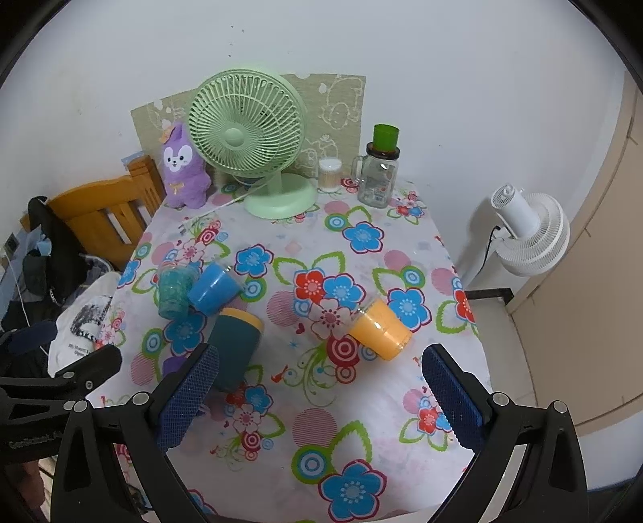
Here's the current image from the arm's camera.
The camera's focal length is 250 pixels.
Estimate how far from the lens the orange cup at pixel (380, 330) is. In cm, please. About 31 cm.
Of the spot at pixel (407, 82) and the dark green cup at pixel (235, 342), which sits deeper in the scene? The spot at pixel (407, 82).
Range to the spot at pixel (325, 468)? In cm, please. About 24 cm.
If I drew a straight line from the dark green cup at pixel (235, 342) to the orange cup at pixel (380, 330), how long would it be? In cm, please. About 19 cm.
